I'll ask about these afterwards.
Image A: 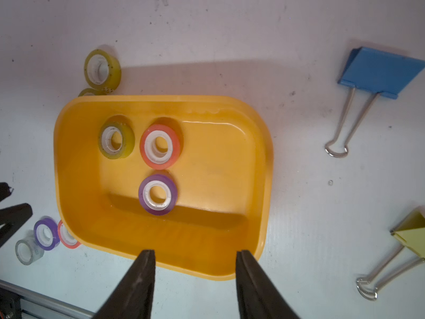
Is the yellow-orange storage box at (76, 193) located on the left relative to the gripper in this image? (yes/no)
yes
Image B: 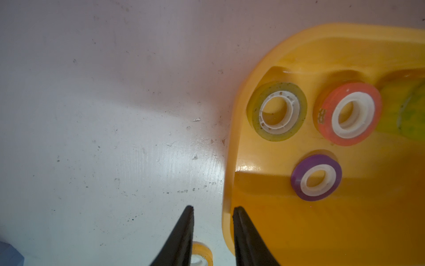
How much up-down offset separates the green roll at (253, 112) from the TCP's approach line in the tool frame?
4 cm up
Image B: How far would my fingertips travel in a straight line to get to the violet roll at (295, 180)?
approx. 12 cm
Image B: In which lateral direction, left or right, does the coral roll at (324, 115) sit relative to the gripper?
right
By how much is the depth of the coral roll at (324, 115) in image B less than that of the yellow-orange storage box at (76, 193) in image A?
11 cm
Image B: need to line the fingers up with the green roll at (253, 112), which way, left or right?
right
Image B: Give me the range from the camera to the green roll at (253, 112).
approx. 13 cm
